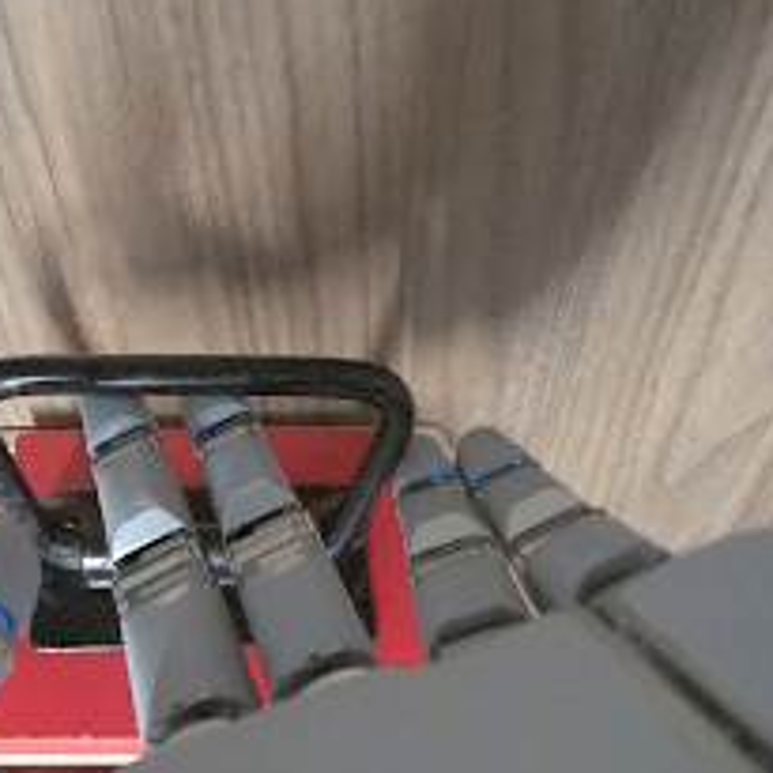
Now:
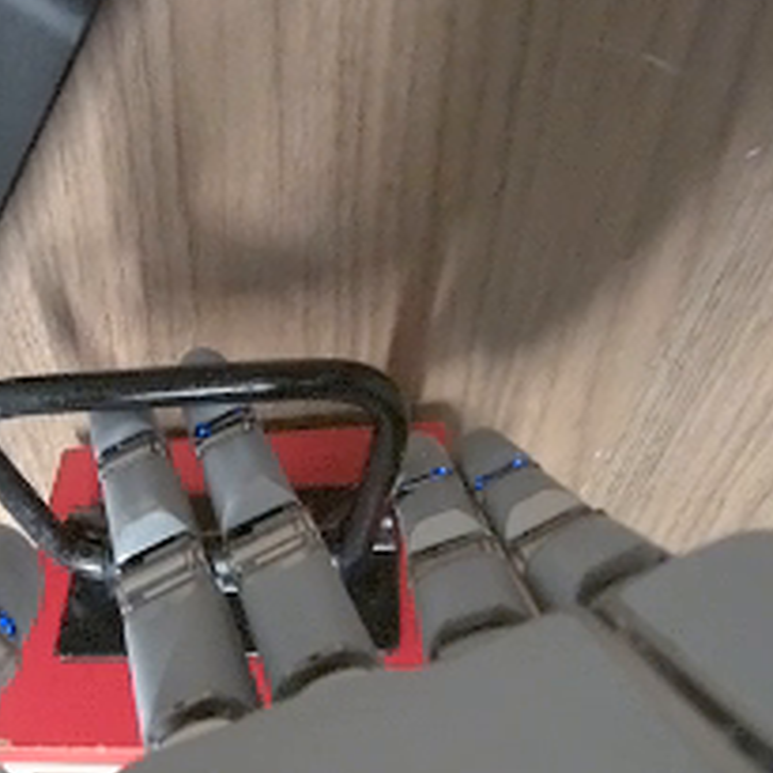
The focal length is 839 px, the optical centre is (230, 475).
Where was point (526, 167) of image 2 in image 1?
[375, 19]
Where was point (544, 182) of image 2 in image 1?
[398, 35]
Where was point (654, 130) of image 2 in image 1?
out of view
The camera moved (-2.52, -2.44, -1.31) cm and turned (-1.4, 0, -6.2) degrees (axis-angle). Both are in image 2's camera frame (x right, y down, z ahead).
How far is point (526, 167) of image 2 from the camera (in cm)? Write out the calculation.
Match in image 1: (375, 19)
Lens distortion: small, but non-square pixels can throw off triangulation
Depth ~ 18.1 cm
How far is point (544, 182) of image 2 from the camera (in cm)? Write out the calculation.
Match in image 1: (398, 35)
Lens distortion: small, but non-square pixels can throw off triangulation
Depth ~ 18.4 cm
